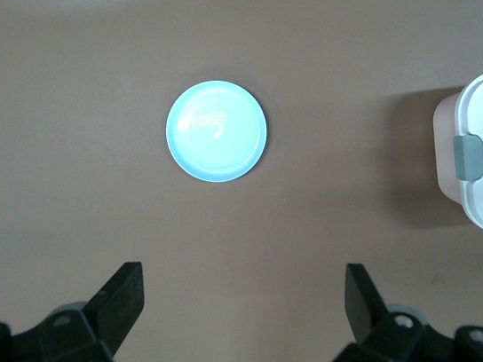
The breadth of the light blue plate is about 184 mm.
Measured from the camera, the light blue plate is 639 mm away.
